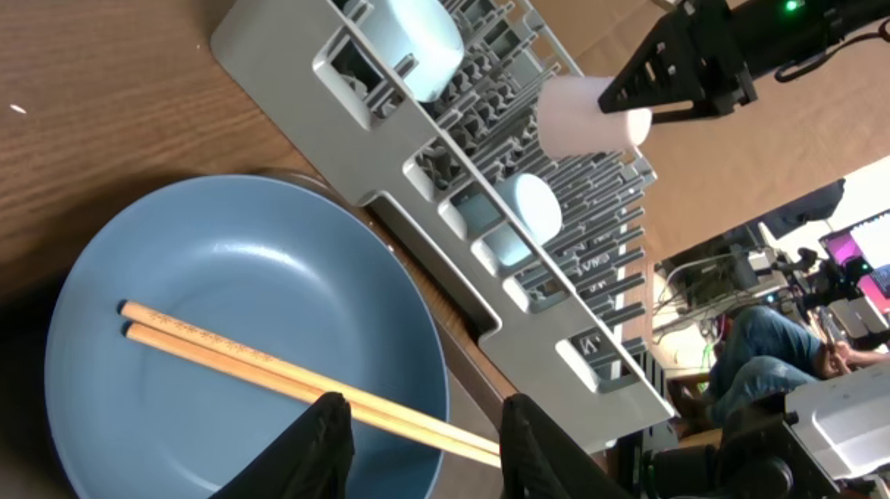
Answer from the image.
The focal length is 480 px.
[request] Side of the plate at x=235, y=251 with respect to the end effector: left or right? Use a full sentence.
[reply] To center on the plate, the arm must translate left.
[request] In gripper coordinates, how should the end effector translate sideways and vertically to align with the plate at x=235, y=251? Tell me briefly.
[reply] It's 10.9 centimetres left and 5.0 centimetres down.
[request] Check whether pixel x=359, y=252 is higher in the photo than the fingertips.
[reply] Yes.
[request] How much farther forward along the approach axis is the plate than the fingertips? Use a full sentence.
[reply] The remaining forward travel before the fingers are even with the plate is 17.7 centimetres.
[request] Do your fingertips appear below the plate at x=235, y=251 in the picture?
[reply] Yes.
